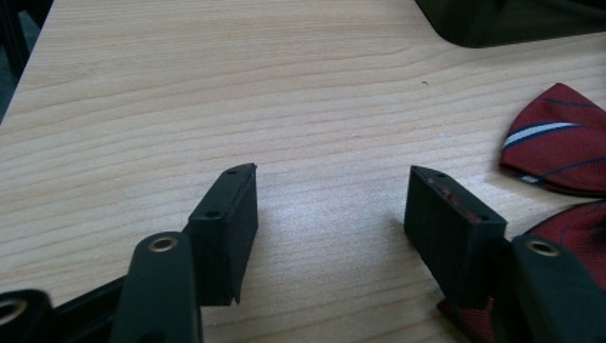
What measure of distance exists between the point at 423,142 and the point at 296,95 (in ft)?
0.191

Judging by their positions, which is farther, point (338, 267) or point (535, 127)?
point (535, 127)

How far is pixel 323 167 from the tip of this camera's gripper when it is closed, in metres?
0.011

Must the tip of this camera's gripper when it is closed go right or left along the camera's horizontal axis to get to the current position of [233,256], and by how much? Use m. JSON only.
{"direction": "left", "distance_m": 0.025}

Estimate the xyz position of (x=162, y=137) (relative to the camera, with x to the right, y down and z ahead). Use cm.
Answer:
(-5.8, -1.4, 12.7)

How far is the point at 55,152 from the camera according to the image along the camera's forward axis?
0.122m

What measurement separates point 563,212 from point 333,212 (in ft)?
0.263

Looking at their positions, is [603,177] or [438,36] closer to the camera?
[603,177]

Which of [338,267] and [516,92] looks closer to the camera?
[338,267]

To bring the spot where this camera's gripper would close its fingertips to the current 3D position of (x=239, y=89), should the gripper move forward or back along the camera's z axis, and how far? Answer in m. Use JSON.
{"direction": "forward", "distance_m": 0.027}

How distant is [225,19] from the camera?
167 mm

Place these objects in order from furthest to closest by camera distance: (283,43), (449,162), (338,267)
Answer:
(283,43)
(449,162)
(338,267)

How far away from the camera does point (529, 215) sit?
111mm

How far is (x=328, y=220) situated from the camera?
0.110 m

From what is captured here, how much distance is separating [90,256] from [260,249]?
0.056m

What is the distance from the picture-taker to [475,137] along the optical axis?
5.07 inches

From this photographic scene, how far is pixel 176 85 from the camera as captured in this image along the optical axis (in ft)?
0.465

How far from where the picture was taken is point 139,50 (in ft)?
0.503

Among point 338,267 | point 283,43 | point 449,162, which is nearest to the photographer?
point 338,267

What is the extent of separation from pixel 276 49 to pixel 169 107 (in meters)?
0.060

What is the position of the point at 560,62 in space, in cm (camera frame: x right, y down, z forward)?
(12.8, -5.5, 15.3)

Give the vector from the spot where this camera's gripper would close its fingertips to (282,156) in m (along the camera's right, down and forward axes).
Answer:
(-0.018, -0.014, 0.009)

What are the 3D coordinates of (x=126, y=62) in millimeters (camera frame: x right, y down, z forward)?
(-85, -53, 149)

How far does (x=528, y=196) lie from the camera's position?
0.115m

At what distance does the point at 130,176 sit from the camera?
0.384 ft

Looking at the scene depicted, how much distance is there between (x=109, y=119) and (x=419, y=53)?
0.484ft

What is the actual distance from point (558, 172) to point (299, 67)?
113 millimetres
